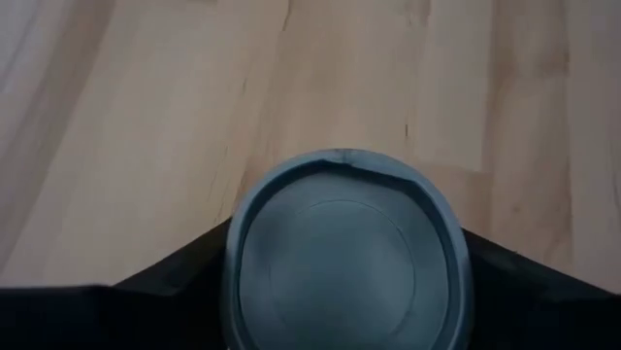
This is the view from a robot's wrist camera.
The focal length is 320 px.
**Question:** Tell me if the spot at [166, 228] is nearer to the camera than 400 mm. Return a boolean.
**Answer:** true

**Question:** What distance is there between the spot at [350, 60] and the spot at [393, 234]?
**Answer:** Just about 140 mm.

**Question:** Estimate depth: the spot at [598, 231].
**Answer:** 172 mm.

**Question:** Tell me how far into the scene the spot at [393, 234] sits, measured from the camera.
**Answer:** 91 mm.

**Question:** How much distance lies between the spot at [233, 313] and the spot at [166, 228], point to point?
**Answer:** About 106 mm, straight-line.

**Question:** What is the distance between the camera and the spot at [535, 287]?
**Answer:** Approximately 61 mm.

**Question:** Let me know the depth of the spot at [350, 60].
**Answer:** I'd estimate 197 mm.

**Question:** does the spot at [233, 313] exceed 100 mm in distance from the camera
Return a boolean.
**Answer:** false

